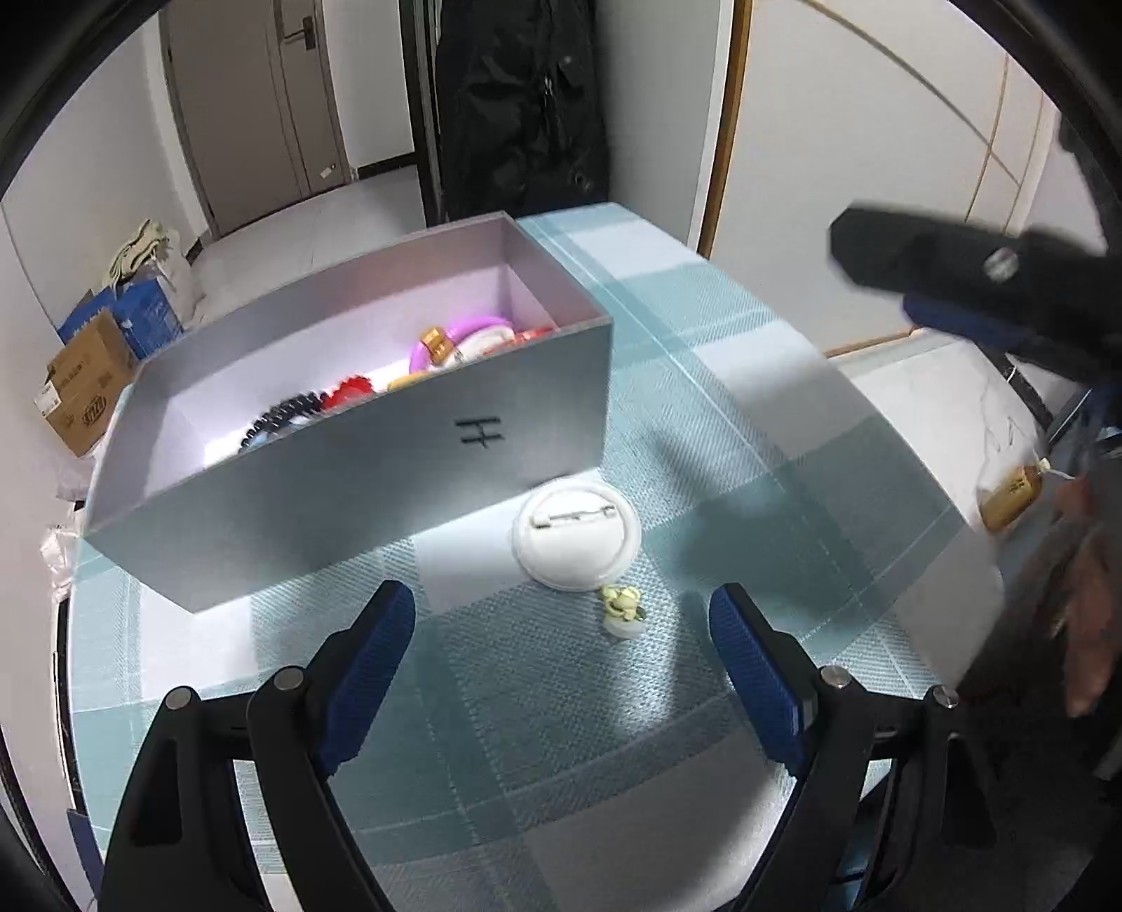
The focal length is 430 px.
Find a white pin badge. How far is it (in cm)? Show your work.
Position in the image: (577, 537)
Edge pixels: (512, 535), (641, 535)
Span in the image = 641 - 512 = 129 px
True span ≈ 4.2 cm
Depth = focal length · true span / span in the image = 430 · 4.2 / 129 = 14.0 cm
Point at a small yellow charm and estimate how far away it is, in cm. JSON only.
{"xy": [621, 605], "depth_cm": 11.9}
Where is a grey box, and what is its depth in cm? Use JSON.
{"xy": [393, 478], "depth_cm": 11.7}
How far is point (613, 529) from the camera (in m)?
0.141
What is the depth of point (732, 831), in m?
0.085
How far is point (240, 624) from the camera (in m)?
0.121
